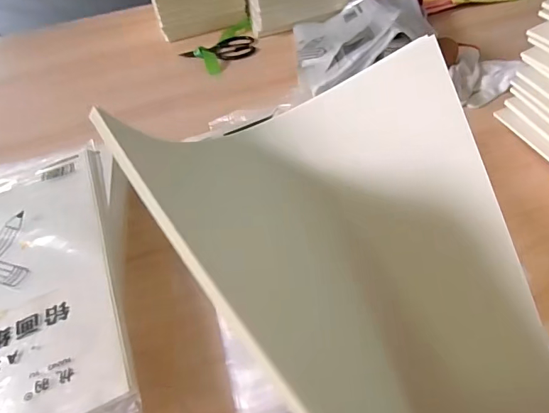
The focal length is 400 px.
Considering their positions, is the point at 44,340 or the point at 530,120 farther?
the point at 530,120

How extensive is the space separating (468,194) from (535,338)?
10.2 centimetres

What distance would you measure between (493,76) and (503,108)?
9.5 centimetres

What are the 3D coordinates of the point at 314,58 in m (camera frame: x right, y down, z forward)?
(0.089, -0.305, 0.816)

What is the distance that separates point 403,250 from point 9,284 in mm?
496

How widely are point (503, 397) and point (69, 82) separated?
1.014 metres

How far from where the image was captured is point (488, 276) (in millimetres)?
246

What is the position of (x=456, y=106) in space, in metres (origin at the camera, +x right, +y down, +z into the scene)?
(0.114, -0.062, 0.234)

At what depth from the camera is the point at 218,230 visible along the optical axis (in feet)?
0.949

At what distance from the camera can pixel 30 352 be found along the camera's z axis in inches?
18.79

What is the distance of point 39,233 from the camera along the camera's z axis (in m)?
0.587

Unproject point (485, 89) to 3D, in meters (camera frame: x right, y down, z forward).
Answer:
(0.398, -0.219, 0.701)

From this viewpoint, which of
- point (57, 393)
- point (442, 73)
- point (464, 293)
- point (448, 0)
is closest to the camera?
point (442, 73)

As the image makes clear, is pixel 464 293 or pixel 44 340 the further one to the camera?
pixel 44 340

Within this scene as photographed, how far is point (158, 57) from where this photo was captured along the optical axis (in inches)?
42.02

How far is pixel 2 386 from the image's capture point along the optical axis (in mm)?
461

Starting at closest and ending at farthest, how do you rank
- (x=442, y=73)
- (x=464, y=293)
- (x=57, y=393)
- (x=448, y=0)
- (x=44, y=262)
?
(x=442, y=73) < (x=464, y=293) < (x=57, y=393) < (x=44, y=262) < (x=448, y=0)

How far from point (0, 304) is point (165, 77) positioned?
0.723 metres

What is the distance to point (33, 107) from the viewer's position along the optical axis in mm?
899

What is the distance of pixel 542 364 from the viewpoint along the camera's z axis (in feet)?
0.789

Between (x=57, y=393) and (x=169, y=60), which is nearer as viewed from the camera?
(x=57, y=393)

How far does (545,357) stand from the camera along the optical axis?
23.9 centimetres

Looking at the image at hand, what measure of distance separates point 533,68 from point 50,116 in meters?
0.913
